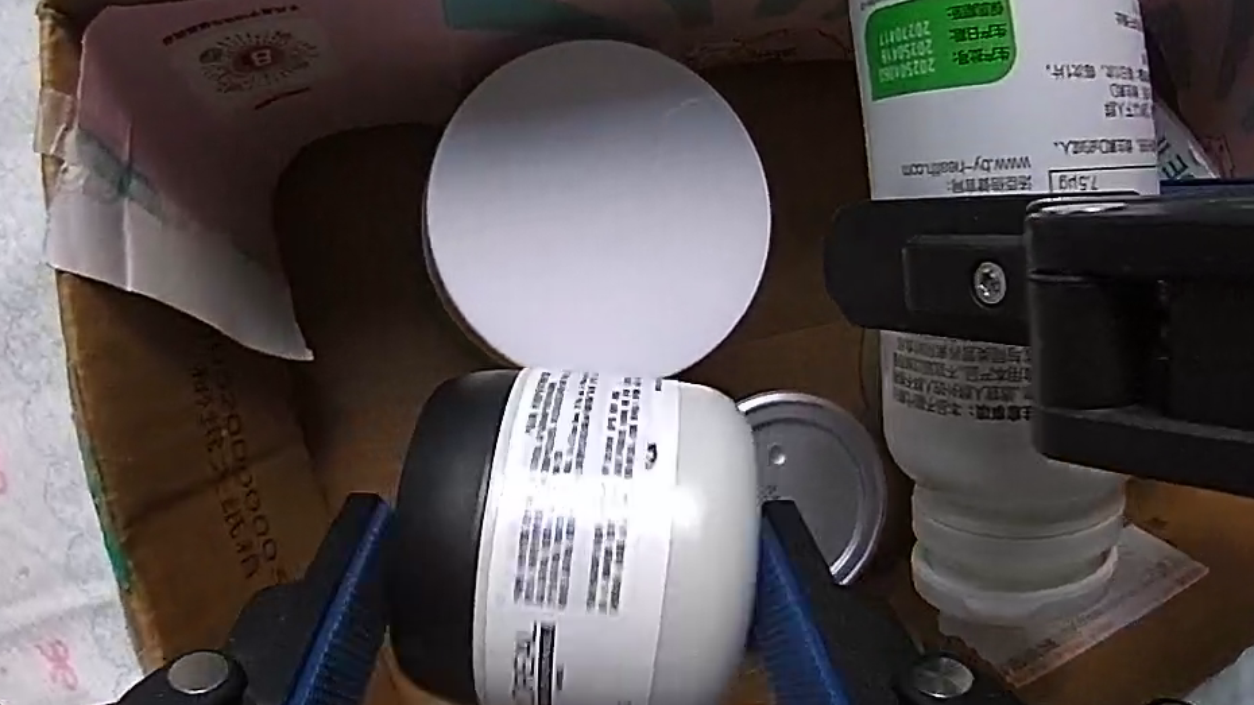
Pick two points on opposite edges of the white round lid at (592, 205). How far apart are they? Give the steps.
True size ~ 6.8 cm
Edge pixels: (427, 192), (768, 219)
Apparent size = sqrt((768 - 427)**2 + (219 - 192)**2) = 342 px
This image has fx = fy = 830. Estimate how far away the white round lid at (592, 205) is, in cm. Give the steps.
Distance = focal length * true size / apparent size = 830 * 6.8 / 342 = 16.5 cm
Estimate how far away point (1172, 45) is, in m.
0.225
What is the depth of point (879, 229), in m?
0.108
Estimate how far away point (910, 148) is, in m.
0.111
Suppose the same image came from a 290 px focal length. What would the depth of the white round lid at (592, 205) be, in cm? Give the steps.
Distance = focal length * true size / apparent size = 290 * 6.8 / 342 = 5.8 cm
